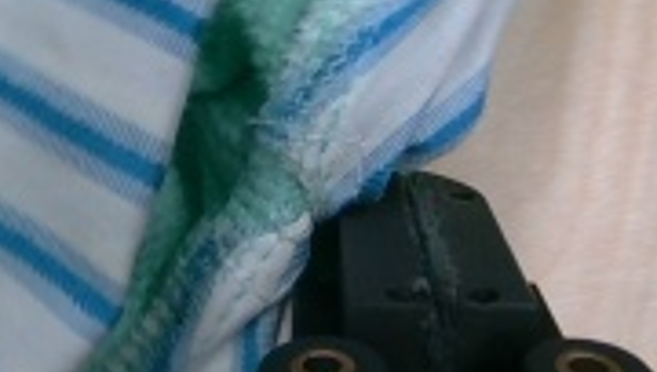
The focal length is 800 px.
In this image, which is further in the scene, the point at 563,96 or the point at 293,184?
the point at 563,96

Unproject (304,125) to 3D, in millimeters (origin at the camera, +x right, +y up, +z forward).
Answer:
(-3, 7, 89)

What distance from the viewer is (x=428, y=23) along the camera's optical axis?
0.090m

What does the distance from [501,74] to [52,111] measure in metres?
0.071

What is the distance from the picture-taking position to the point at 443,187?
9.5 centimetres

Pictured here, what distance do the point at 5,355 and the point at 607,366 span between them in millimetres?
65

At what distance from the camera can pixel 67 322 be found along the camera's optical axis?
0.298ft

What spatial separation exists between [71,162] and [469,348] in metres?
0.049

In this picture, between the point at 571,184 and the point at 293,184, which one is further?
the point at 571,184

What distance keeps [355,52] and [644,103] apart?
62mm

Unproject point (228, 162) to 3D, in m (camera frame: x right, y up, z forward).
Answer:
(-0.012, 0.003, 0.091)

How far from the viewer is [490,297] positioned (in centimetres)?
7.7

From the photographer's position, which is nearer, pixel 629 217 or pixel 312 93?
pixel 312 93

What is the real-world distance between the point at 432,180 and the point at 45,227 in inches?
1.80

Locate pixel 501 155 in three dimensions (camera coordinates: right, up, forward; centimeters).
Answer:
(2.7, 0.5, 12.4)

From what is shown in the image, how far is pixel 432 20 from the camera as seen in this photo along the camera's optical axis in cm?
9.0

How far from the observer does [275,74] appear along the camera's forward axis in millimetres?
92

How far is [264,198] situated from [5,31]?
1.40 inches

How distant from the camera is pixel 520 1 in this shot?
13.3cm

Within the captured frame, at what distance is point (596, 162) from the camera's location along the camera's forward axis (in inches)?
4.90

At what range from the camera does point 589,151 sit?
4.92 inches
